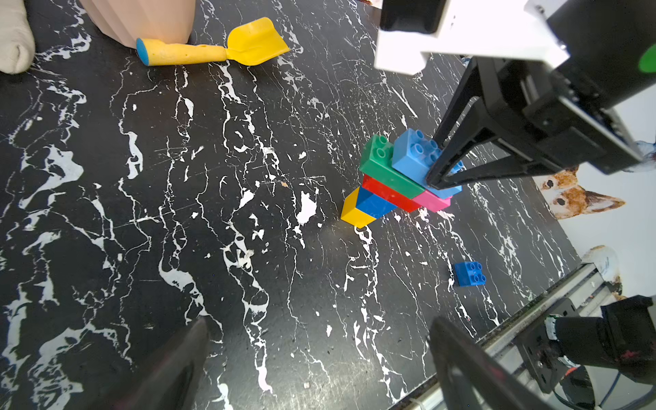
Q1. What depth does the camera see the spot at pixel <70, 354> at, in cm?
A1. The spot at pixel <70, 354> sits about 17 cm away.

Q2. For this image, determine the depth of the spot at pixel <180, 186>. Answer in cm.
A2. Estimated at 24 cm.

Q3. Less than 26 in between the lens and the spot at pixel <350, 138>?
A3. yes

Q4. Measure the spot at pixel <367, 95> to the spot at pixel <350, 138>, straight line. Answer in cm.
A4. Around 12 cm.

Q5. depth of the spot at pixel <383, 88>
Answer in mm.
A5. The depth is 467 mm.

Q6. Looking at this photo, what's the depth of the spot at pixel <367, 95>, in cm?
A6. Somewhere near 43 cm.

